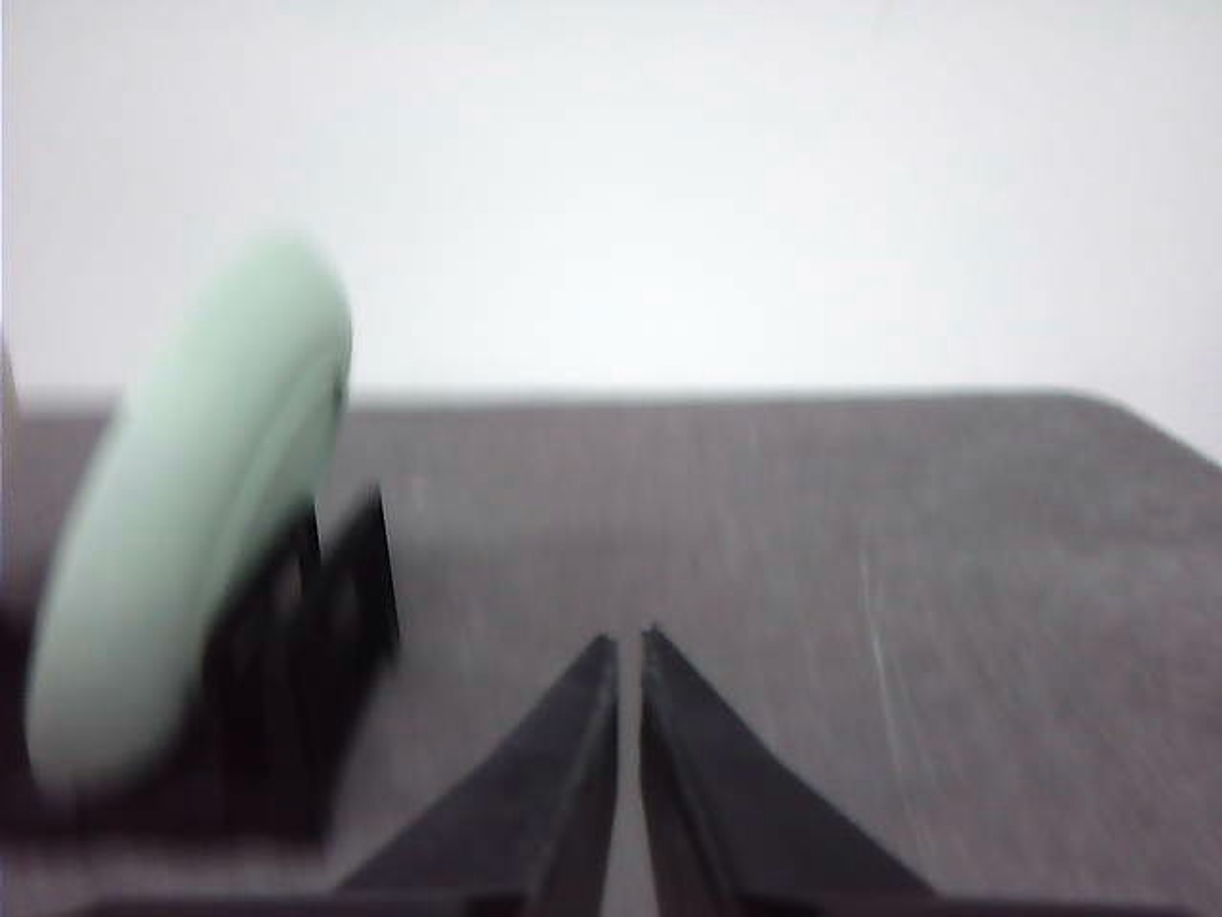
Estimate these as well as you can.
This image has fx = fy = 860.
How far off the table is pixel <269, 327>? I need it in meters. 0.172
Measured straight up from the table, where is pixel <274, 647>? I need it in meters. 0.075
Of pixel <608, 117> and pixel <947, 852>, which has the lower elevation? pixel <947, 852>
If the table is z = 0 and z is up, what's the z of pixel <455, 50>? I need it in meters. 0.265
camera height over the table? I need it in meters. 0.237
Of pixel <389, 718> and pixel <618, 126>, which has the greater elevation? pixel <618, 126>
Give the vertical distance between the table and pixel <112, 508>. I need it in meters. 0.137
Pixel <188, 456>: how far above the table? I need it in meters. 0.145
